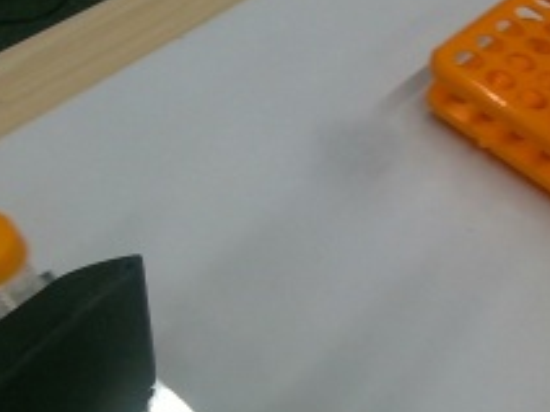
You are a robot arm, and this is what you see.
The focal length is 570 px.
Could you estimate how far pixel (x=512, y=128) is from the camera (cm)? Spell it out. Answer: thirty centimetres
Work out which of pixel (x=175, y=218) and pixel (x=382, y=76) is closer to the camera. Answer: pixel (x=175, y=218)
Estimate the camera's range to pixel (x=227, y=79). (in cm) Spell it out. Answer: thirty-nine centimetres
